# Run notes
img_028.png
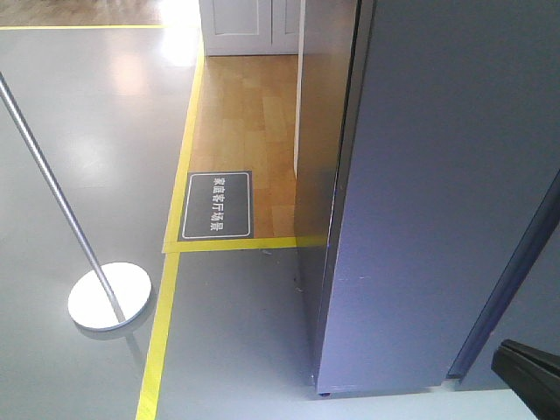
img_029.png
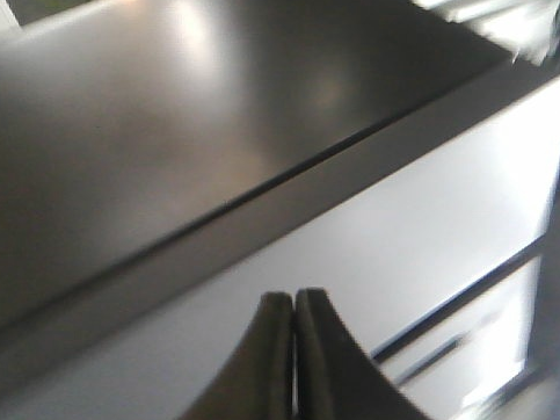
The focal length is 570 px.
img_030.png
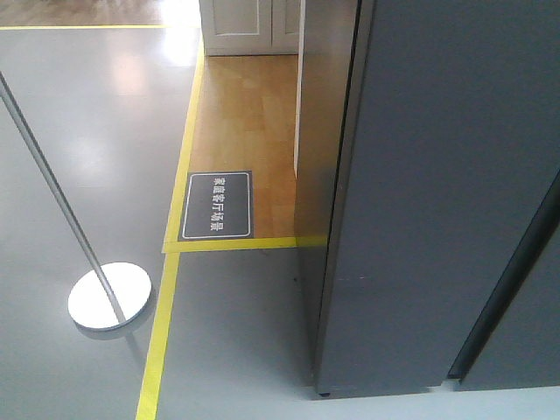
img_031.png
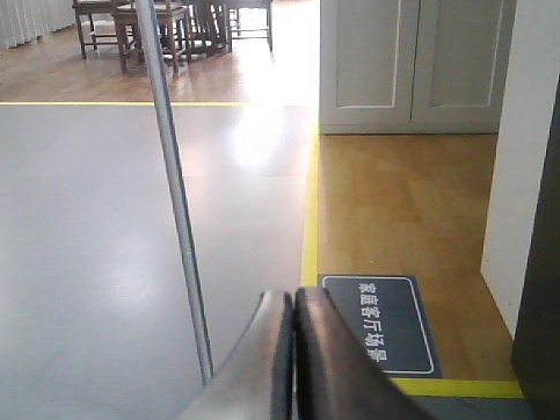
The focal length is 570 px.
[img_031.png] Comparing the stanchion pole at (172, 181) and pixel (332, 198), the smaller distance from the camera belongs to the stanchion pole at (172, 181).
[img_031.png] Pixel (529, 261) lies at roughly 1.278 m from the camera.
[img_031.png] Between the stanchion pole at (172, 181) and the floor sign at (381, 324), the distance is 0.900 m.
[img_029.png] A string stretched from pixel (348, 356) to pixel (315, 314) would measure 0.016 m.
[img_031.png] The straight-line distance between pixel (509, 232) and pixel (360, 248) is 0.536 m.
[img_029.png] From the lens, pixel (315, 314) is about 0.103 m away.
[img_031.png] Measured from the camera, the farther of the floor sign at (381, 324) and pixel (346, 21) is pixel (346, 21).
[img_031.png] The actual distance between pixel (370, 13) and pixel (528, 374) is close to 1.909 m.
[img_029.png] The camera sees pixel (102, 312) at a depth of 0.591 m.
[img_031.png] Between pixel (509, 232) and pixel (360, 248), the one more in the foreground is pixel (509, 232).
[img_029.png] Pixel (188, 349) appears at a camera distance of 0.659 m.
